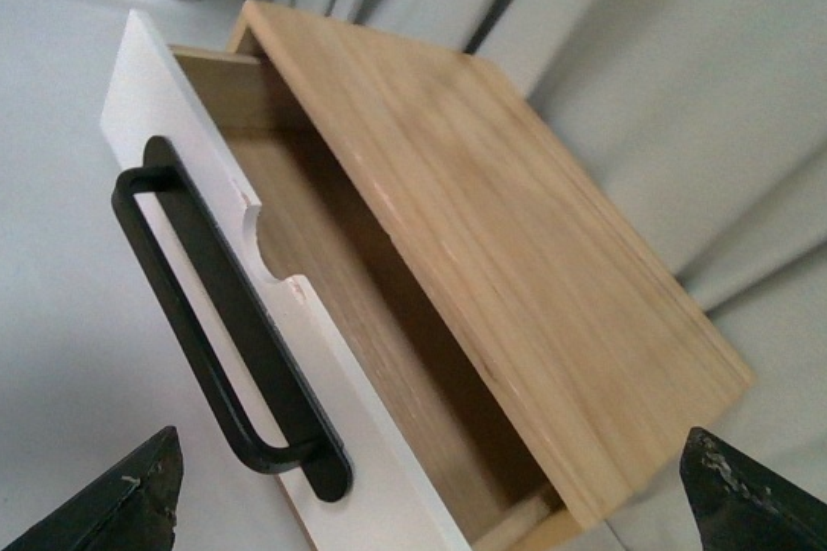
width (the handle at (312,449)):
3.9 cm.
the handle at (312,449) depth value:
25.2 cm.
